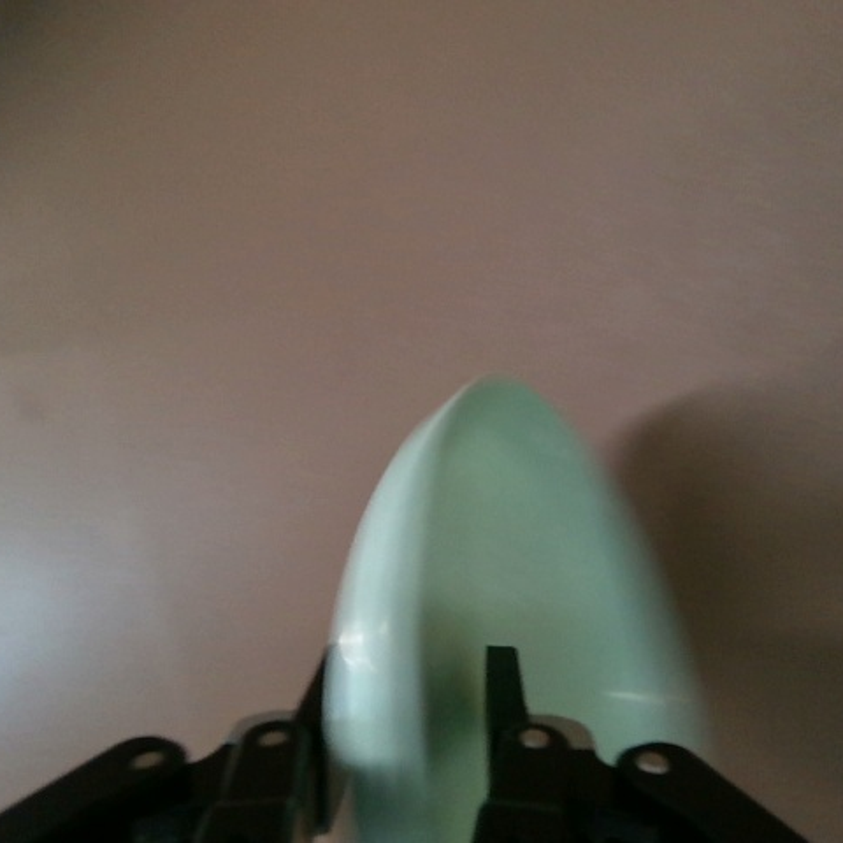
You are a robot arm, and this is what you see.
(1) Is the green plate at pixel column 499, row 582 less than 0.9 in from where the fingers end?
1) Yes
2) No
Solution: 2) No
